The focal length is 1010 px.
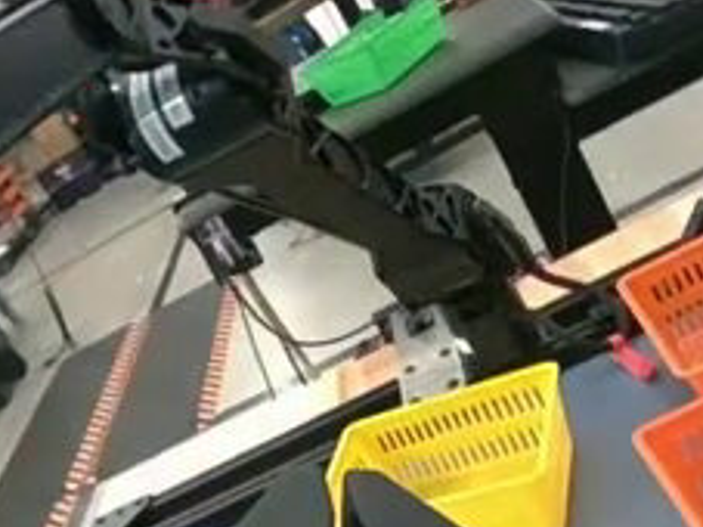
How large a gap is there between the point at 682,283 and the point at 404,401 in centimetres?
20.9

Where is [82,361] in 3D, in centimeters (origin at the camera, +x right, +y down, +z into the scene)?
(-101.1, 36.5, 365.7)

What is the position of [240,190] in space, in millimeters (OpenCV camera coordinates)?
(-59, -37, 517)

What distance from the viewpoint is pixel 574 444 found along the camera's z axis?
2.070ft

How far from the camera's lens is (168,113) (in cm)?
46.3

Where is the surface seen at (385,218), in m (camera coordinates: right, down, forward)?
(0.018, -0.026, 0.610)

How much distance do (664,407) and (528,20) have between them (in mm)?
538

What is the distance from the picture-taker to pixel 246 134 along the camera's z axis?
1.567 ft

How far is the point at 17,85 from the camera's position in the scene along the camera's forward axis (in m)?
0.343

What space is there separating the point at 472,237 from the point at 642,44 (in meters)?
0.431

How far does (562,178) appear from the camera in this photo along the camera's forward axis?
108.2 centimetres

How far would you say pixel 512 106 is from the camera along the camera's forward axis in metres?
1.057

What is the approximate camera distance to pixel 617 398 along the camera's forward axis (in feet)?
2.137

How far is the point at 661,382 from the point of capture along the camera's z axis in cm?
64.3

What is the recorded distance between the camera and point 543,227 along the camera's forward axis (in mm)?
1105

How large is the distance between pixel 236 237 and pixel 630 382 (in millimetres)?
599

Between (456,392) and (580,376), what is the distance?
0.096 meters
